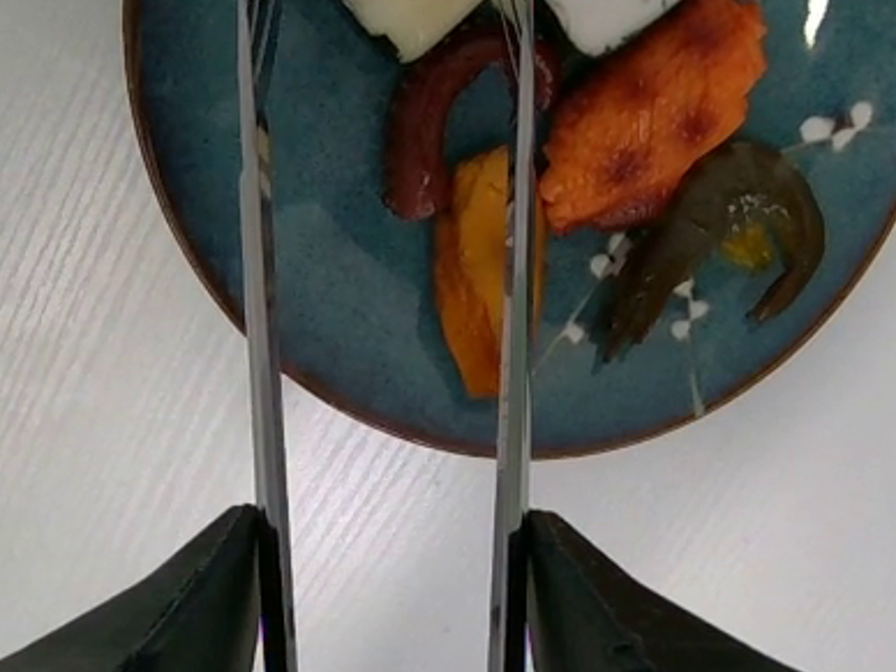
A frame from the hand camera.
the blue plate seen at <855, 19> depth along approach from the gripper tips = 15.8cm.
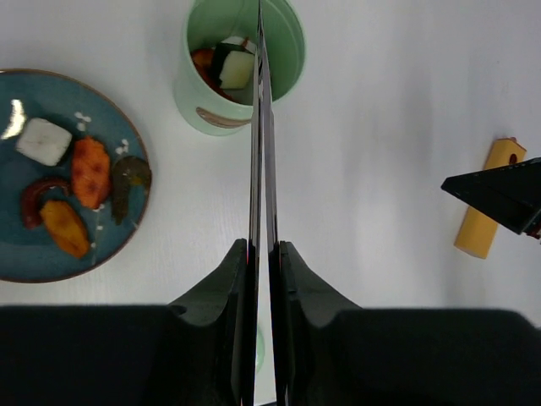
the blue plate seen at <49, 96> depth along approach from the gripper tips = 22.0cm.
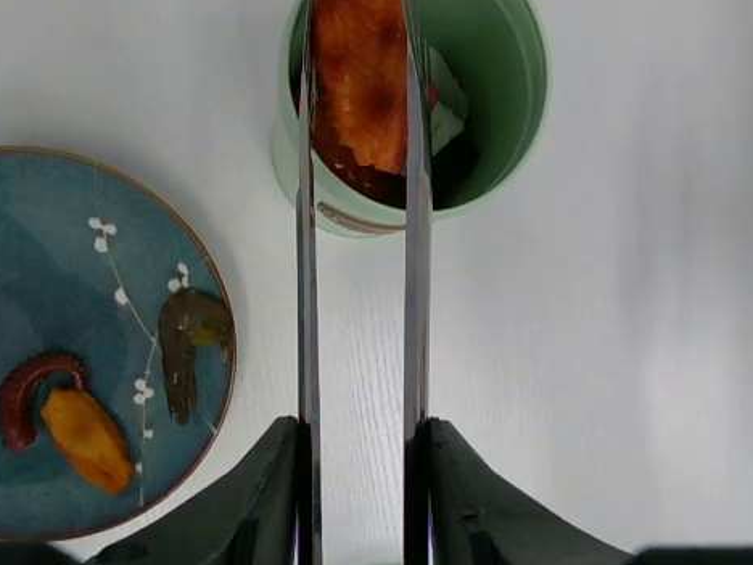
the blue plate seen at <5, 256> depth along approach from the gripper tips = 17.9cm.
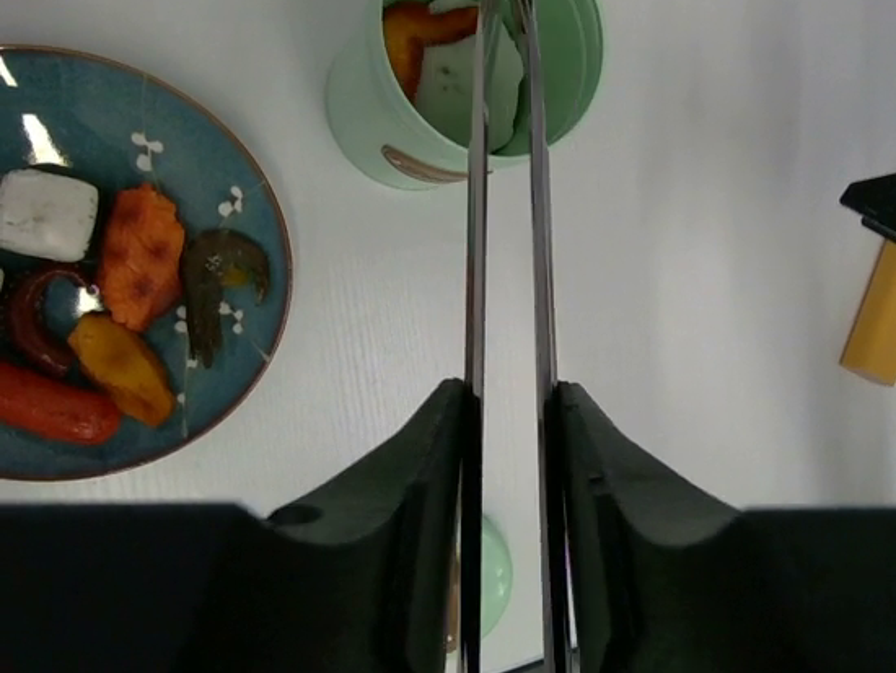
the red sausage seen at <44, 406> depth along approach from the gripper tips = 8.1cm.
